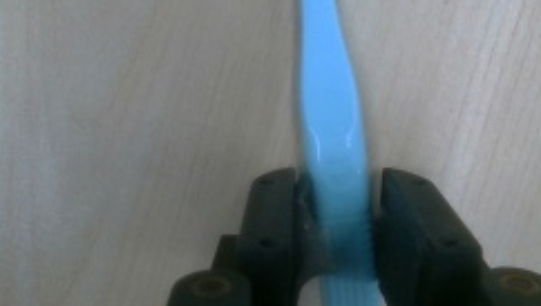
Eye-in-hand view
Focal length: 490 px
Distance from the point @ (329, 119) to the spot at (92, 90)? About 5.4 cm.
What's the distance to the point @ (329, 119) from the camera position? About 11.0 cm.
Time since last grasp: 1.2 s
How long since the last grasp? 1.2 s
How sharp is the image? The image is rather soft and slightly blurry.
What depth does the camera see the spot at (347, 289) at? About 9.6 cm.
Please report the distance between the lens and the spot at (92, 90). About 11.3 cm.
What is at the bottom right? a black gripper finger
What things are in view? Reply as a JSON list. ["light blue plastic handle", "black gripper fingers", "pale wood-grain surface"]
